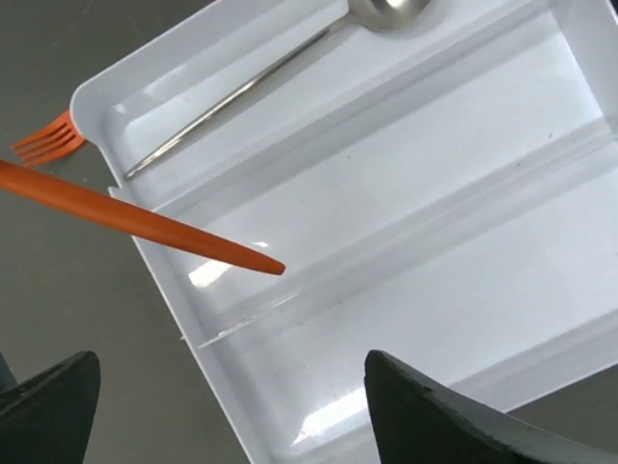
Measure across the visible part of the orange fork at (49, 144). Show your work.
Physical size ≈ 2.1 cm
Edges: (40, 130), (58, 157)
Apparent size = sqrt((58 - 40)^2 + (157 - 130)^2) = 32 px
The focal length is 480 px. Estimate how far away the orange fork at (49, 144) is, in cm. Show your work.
Depth = focal length * physical size / apparent size = 480 * 2.1 / 32 = 31.5 cm
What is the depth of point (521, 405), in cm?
26.4
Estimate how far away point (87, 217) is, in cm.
13.2
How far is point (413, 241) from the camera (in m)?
0.282
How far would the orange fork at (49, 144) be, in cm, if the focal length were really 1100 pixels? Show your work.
Depth = focal length * physical size / apparent size = 1100 * 2.1 / 32 = 72.2 cm
